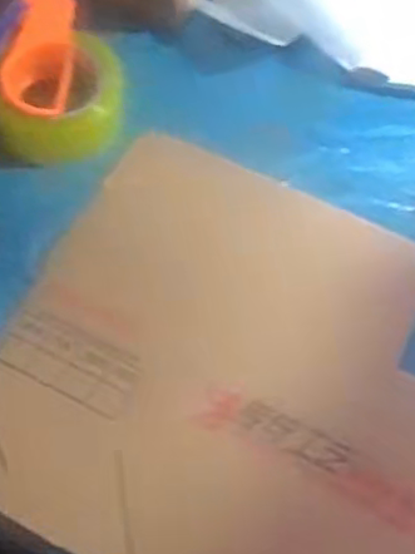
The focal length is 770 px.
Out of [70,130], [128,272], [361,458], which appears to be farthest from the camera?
[70,130]

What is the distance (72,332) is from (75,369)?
2.8 centimetres

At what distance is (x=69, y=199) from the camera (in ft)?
2.020

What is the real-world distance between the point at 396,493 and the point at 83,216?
30.5cm

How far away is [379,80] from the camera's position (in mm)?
676

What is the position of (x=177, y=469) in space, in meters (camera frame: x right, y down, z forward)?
(-0.020, 0.129, 0.533)

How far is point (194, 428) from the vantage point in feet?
1.769

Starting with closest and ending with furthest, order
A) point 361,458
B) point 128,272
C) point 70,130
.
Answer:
point 361,458 < point 128,272 < point 70,130

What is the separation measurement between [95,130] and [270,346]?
239mm

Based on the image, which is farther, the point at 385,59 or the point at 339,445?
the point at 385,59

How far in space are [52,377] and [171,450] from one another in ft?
0.321

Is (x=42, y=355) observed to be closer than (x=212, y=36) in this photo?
Yes

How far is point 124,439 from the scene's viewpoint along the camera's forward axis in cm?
53.9

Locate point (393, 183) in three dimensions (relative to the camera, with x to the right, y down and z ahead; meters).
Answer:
(0.155, -0.078, 0.636)

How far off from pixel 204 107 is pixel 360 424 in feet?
0.990

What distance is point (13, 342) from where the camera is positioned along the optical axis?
56.6 centimetres

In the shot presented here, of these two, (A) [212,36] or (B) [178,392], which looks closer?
(B) [178,392]

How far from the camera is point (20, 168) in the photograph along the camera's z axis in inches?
25.11

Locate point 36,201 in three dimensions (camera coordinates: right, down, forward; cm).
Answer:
(-13.7, -6.1, 61.6)

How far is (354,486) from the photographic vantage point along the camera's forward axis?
0.517 m

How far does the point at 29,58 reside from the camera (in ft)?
2.065

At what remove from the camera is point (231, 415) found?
541mm

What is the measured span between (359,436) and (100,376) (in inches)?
7.22
